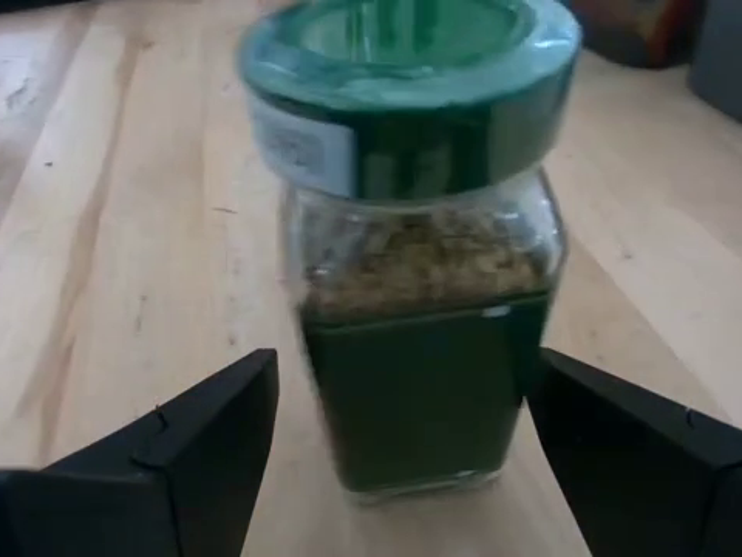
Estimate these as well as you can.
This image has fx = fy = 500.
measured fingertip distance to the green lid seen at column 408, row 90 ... 65 millimeters
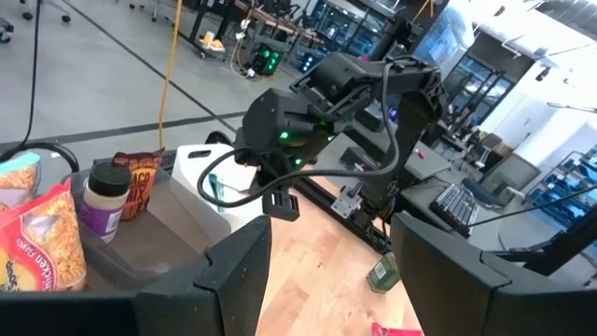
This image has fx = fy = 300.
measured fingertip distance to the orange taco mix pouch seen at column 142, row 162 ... 390 millimeters
